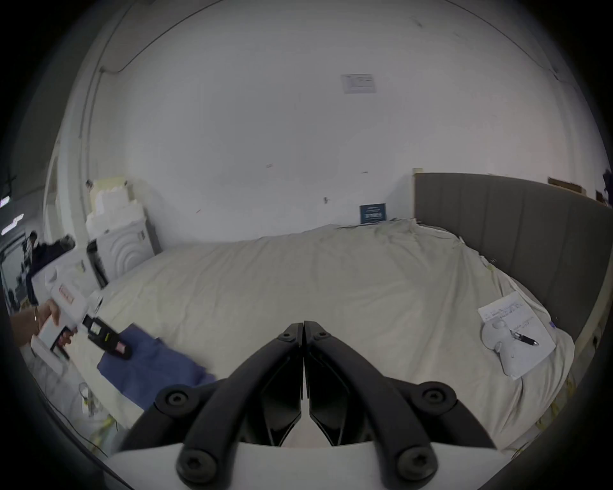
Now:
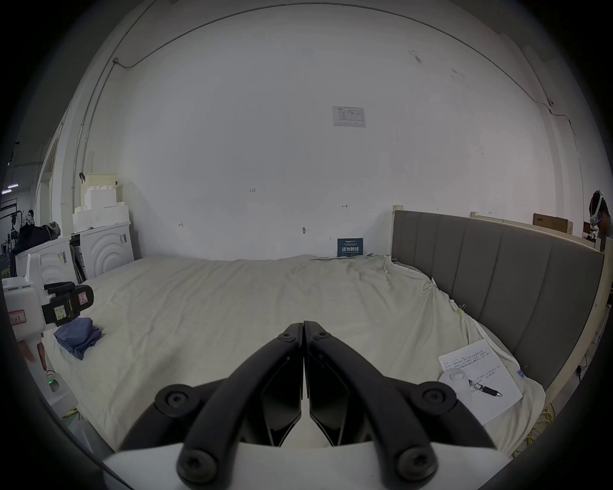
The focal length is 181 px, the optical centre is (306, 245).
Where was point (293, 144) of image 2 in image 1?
[304, 116]
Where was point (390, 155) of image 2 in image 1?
[403, 119]
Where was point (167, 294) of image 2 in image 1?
[197, 280]
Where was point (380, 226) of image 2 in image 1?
[400, 190]
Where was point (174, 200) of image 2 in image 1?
[188, 188]
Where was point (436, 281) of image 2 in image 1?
[464, 239]
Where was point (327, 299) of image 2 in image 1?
[362, 262]
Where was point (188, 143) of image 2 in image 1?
[194, 130]
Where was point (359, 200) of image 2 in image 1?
[377, 165]
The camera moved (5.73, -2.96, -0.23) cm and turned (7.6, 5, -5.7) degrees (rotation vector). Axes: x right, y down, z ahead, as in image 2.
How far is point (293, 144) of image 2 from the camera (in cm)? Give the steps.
Match in image 1: (304, 116)
Lens distortion: too large to triangulate
Estimated depth ≈ 107.7 cm
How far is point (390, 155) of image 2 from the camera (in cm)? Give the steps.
Match in image 1: (403, 119)
Lens distortion: too large to triangulate
Estimated depth ≈ 106.4 cm
